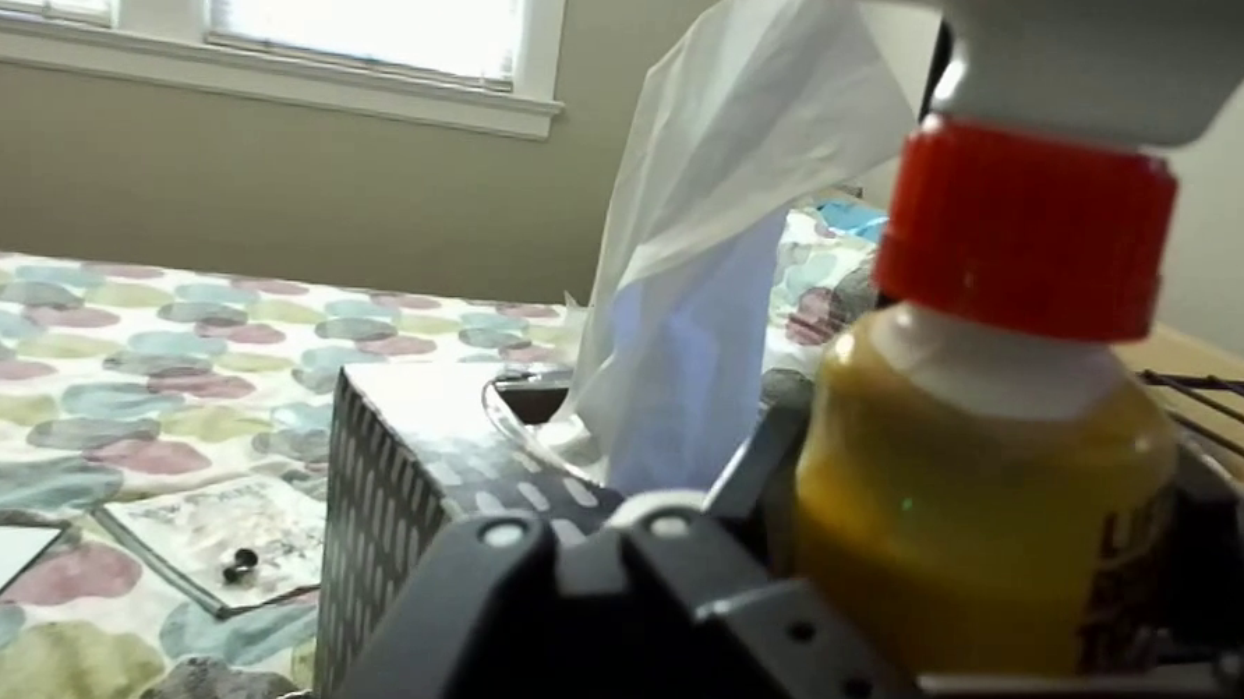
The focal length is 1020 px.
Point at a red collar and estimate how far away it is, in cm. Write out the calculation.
Position in the image: (1024, 230)
Edge pixels: (892, 211), (1161, 258)
Span in the image = √((1161 - 892)² + (258 - 211)²) = 273 px
Real span ≈ 3.2 cm
Distance from the camera = focal length × real span / span in the image = 1020 × 3.2 / 273 = 12.0 cm
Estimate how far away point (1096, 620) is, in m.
0.119
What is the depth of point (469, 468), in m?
0.231
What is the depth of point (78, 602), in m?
0.947
